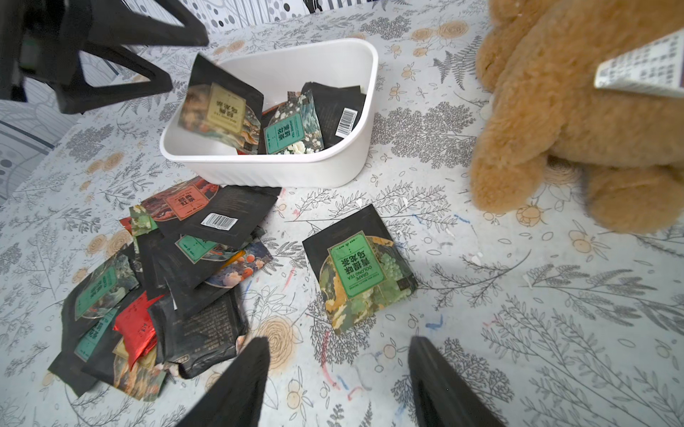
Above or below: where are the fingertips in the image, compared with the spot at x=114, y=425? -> In the image, the fingertips are above the spot at x=114, y=425.
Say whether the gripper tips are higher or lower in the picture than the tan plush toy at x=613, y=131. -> The gripper tips are lower in the picture.
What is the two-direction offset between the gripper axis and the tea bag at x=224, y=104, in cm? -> The in-plane displacement from the gripper axis to the tea bag at x=224, y=104 amounts to 14.1 cm left and 6.9 cm up.
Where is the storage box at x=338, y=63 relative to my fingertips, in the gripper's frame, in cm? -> It's 0.3 cm left, 11.2 cm up and 29.3 cm forward in the gripper's frame.
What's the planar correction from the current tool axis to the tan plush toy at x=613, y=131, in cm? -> Go 14.0 cm right and 6.8 cm up.
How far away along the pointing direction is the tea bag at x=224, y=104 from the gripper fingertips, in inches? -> Still 9.9 in.
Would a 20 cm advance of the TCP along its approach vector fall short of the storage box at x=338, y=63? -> yes
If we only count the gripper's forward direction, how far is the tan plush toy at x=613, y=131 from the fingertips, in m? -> Approximately 0.066 m.
